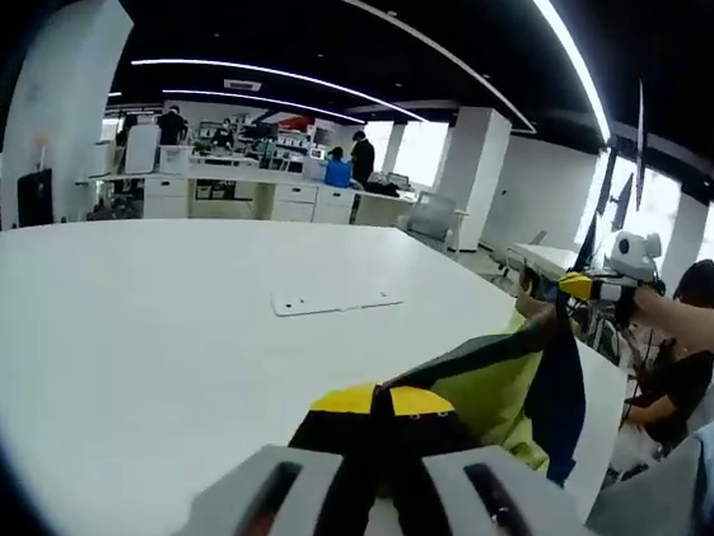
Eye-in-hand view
What is the Euclidean distance between the template near x=339, y=302 and the point at x=322, y=167? 2.52 meters
Quick one: depth of the template near x=339, y=302? 0.55 meters
What is the depth value of the point at x=311, y=336? 0.44 meters
Report the depth value at the point at x=345, y=117. 5.81 meters
